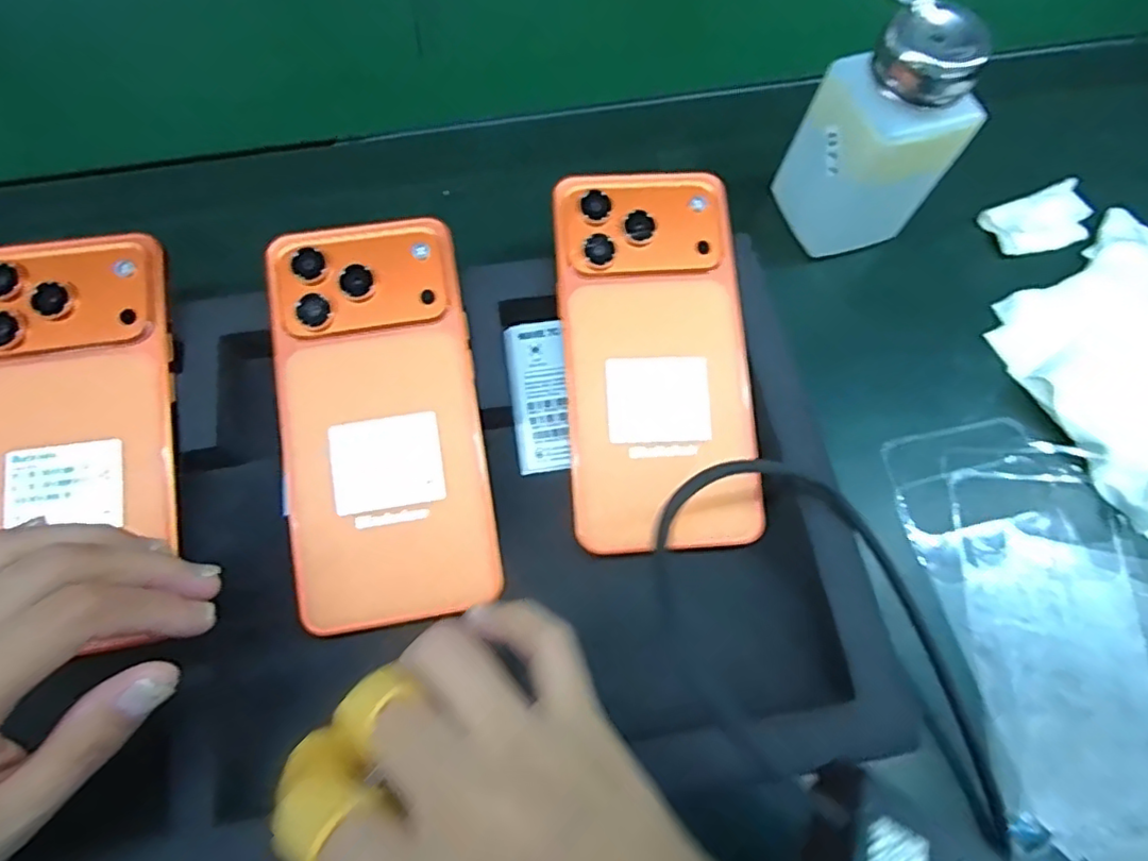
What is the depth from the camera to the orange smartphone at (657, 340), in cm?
26.4
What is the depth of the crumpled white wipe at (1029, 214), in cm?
33.5
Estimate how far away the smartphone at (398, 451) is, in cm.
25.0
